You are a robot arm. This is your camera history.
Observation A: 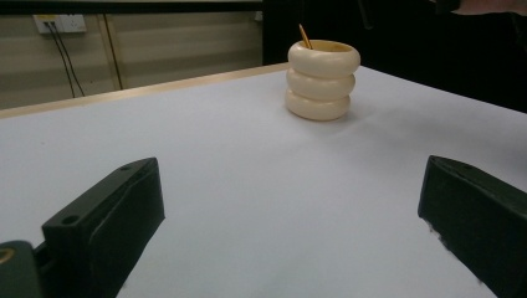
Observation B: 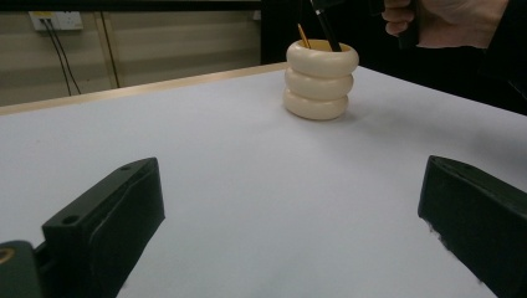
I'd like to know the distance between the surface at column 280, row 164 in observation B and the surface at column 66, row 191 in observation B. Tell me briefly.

About 21 centimetres apart.

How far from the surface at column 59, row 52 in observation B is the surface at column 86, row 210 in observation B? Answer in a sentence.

My estimate is 150 centimetres.

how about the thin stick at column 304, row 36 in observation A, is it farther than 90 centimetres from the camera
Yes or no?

no

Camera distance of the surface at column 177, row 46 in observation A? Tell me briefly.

Close to 152 centimetres.

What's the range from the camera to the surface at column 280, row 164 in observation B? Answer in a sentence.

I'd say 30 centimetres.

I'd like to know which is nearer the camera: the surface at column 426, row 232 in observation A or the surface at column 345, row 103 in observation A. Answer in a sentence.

The surface at column 426, row 232 in observation A sits closer.

